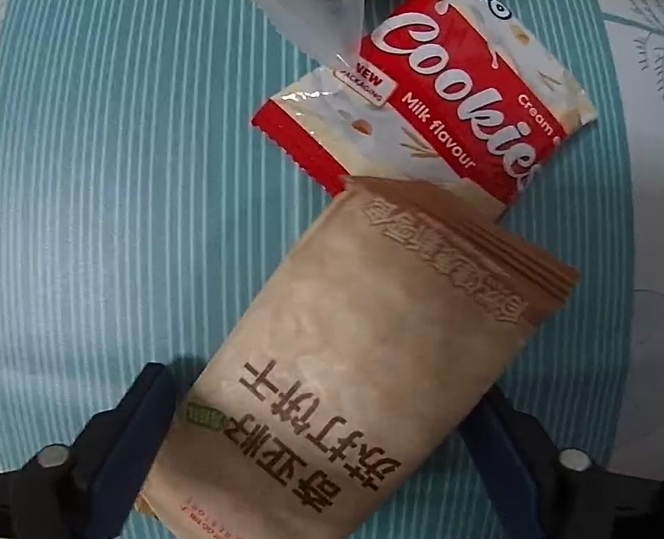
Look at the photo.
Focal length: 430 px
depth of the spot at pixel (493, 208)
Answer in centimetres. Roughly 10.1cm from the viewpoint.
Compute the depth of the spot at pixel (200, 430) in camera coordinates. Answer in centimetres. It's 9.1cm away.
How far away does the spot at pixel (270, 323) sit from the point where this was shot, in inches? Roughly 3.4in.
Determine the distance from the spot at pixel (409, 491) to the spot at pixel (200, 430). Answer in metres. Approximately 0.058m.
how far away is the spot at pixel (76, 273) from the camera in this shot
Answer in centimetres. Roughly 9.9cm.
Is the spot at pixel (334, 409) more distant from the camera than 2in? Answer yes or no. yes
